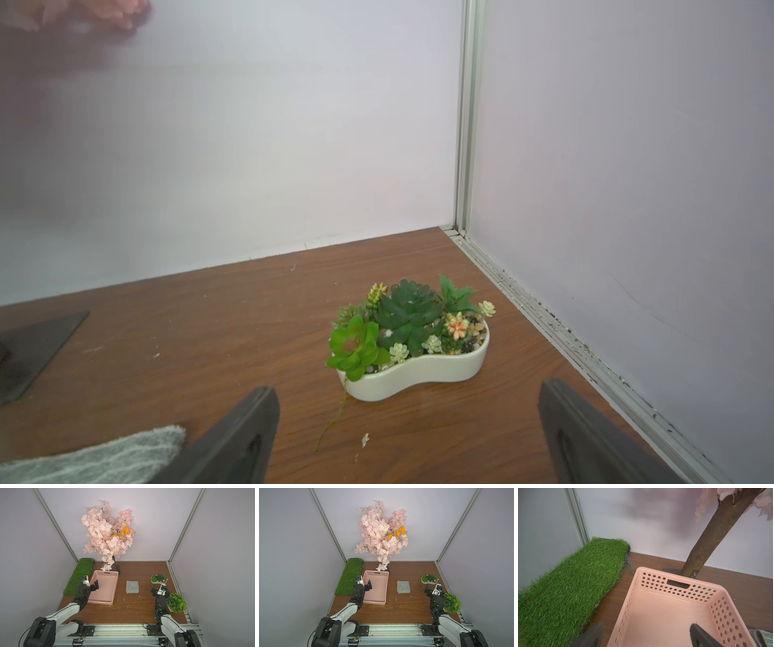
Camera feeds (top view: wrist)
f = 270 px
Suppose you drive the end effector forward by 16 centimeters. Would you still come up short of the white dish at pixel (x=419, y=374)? no
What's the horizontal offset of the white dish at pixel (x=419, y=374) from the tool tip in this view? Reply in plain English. For the fingers to line up with the white dish at pixel (x=419, y=374), the hand should shift 2.3 centimeters right.
